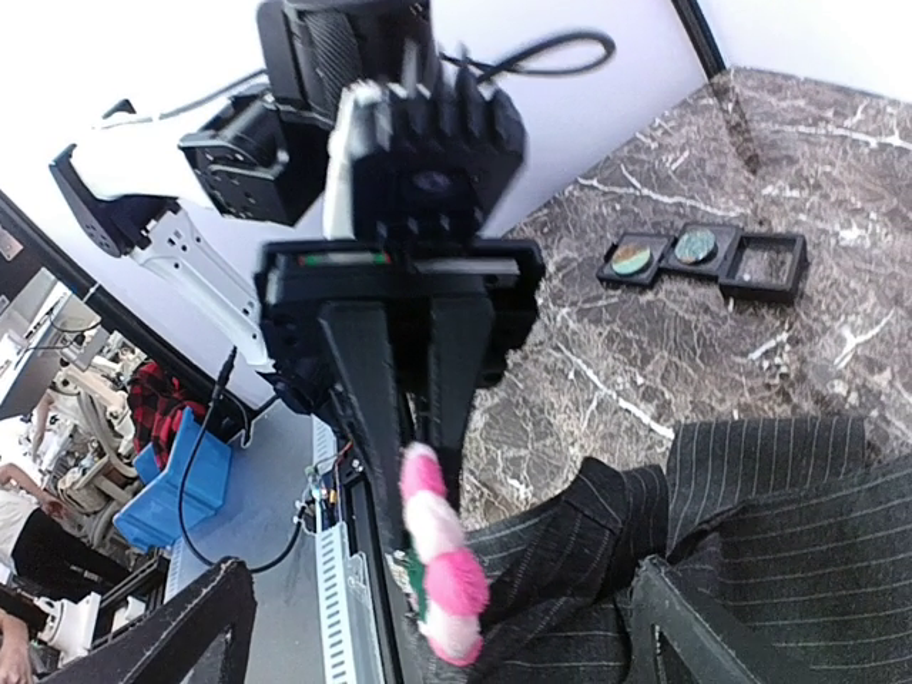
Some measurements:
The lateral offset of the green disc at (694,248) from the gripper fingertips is 239 mm right.
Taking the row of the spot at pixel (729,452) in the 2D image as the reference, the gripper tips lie below it.
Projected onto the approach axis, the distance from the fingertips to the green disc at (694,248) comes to 357 mm.
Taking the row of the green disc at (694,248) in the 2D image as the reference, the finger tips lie below it.
